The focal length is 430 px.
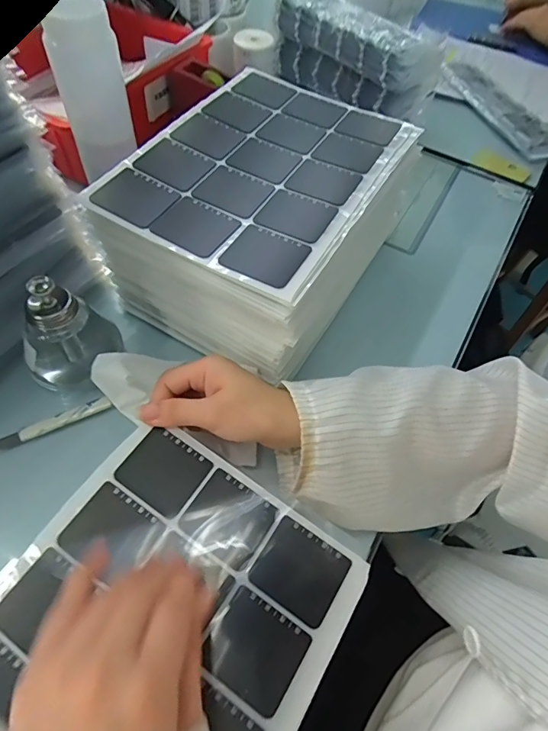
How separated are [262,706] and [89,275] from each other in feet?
1.32

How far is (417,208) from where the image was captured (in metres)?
0.58

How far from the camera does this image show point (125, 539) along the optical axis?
0.947 feet

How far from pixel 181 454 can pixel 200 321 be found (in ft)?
0.41

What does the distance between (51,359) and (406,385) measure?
306 millimetres

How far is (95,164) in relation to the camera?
0.47 metres

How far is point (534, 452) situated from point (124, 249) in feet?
1.19

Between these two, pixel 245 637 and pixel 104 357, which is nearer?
pixel 245 637

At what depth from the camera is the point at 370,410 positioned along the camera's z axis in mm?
303

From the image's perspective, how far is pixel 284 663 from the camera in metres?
0.26

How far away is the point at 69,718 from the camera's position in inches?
6.60

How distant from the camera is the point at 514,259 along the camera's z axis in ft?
4.66

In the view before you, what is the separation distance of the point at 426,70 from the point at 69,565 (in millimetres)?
755

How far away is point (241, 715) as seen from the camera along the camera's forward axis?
248 millimetres

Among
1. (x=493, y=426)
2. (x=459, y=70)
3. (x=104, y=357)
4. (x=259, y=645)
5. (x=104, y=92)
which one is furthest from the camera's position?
(x=459, y=70)

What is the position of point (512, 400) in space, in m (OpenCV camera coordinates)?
(0.189, 0.028, 0.341)

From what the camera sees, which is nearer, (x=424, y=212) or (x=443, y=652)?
(x=443, y=652)

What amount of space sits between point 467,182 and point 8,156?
22.29 inches

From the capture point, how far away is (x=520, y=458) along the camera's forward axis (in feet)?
1.07

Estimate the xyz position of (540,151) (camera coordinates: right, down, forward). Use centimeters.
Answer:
(39.6, -31.8, 64.0)

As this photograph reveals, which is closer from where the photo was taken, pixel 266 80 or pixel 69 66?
pixel 69 66

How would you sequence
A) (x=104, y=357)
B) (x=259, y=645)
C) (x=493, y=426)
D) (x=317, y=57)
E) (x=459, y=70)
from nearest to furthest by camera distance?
(x=259, y=645) → (x=493, y=426) → (x=104, y=357) → (x=317, y=57) → (x=459, y=70)

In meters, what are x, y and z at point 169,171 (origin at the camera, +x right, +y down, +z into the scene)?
(-0.089, -0.165, 0.366)
